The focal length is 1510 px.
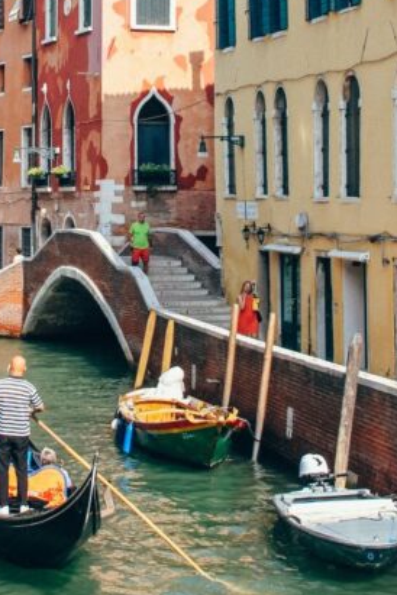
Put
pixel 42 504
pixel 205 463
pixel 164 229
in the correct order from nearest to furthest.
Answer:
1. pixel 42 504
2. pixel 205 463
3. pixel 164 229

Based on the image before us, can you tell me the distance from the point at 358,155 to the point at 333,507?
518 cm

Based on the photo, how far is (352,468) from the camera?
12554 mm

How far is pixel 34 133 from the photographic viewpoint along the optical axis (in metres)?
27.9

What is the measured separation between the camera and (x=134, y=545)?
39.9ft

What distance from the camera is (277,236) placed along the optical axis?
18.2 metres

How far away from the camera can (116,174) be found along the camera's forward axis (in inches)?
977

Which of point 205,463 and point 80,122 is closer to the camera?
point 205,463

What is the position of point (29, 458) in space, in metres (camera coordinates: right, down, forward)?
(-1.41, 1.33, 12.71)

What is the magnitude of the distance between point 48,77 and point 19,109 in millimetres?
1754

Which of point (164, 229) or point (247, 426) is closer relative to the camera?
point (247, 426)

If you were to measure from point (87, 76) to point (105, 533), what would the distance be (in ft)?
46.0

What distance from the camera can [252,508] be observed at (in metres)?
13.3

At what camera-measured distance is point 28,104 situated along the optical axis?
2826 cm

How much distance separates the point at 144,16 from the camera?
24.9 m

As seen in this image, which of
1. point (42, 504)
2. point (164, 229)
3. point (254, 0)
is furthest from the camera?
point (164, 229)

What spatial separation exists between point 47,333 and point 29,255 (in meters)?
2.48

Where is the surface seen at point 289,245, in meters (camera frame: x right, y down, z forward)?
(1.05, -0.61, 17.64)

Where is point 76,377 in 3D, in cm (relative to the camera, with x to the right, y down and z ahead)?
(-176, 114, 2183)

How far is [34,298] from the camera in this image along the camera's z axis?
25.6m

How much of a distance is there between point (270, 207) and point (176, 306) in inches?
112

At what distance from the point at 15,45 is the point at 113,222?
5.90 m

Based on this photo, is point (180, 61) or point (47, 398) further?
point (180, 61)
